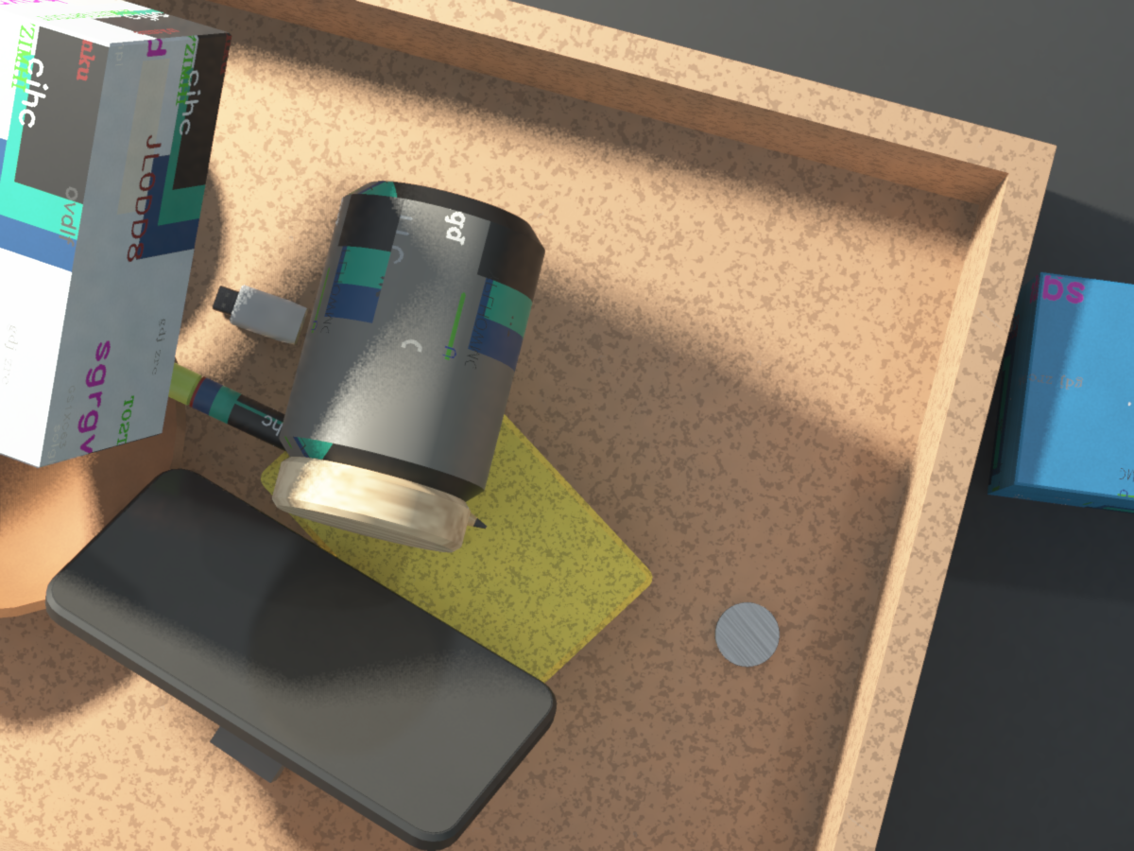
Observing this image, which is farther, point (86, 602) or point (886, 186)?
point (886, 186)

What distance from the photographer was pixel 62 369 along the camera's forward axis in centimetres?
93.7

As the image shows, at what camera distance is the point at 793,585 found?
3.494 ft

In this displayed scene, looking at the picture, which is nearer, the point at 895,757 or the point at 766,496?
the point at 895,757

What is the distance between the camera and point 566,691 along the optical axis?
1062 mm

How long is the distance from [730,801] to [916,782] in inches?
2.37

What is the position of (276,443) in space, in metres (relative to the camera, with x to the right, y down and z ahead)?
(-0.090, 0.006, 1.027)

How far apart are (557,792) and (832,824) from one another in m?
0.096

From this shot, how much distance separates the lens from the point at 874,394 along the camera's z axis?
3.508 ft

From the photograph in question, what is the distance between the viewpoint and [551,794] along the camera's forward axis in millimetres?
1060

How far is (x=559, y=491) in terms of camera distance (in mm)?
1037

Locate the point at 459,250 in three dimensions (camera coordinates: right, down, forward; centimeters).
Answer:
(-3.1, -5.1, 96.9)

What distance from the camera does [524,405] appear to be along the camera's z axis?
3.506 feet

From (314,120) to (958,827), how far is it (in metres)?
0.308

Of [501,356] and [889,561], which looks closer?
[501,356]

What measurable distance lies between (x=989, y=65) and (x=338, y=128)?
21.2cm

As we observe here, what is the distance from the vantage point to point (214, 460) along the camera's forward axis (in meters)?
1.067
